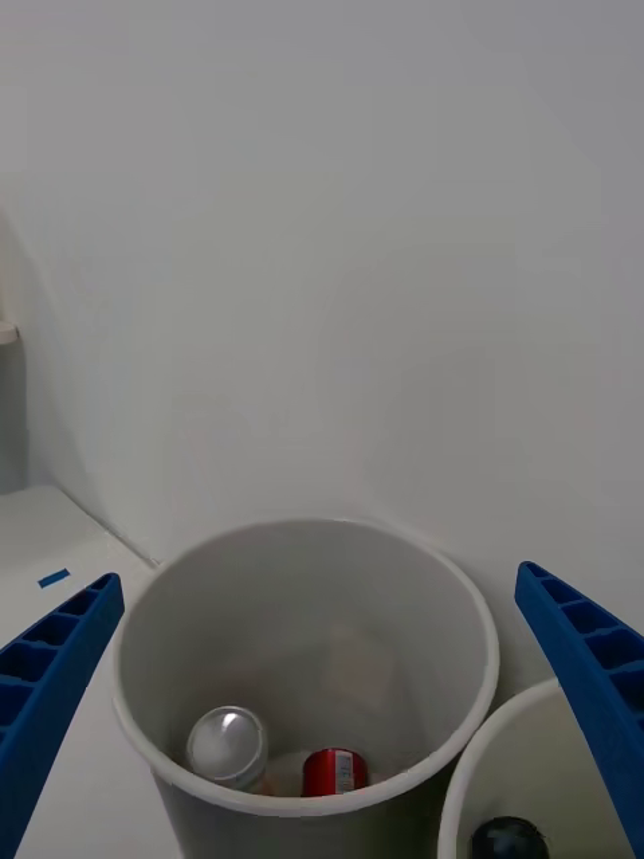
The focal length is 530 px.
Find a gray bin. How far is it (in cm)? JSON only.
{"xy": [309, 632], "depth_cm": 40.2}
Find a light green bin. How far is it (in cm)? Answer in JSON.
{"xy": [535, 752], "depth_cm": 23.9}
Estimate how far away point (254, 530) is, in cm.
38.0
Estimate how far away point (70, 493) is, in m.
0.833
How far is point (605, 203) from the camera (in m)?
0.227
